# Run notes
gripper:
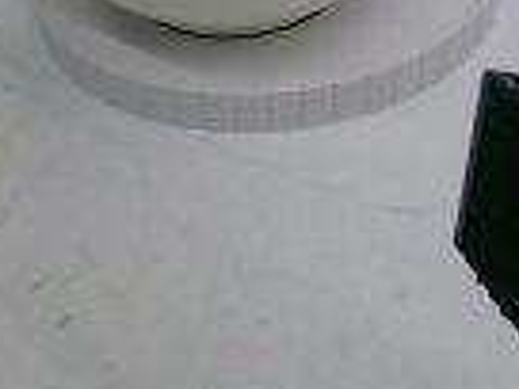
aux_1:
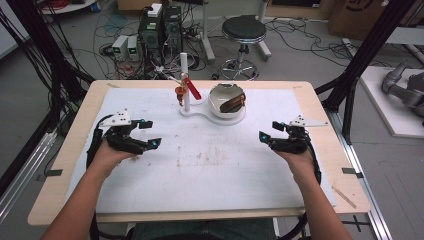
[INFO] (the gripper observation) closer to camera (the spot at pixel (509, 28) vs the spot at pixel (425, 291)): spot at pixel (425, 291)
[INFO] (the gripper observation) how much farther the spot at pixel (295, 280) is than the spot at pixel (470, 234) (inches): 4
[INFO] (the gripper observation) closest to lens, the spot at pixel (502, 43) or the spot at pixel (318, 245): spot at pixel (318, 245)
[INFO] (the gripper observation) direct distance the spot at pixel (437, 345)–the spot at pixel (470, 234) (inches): 3
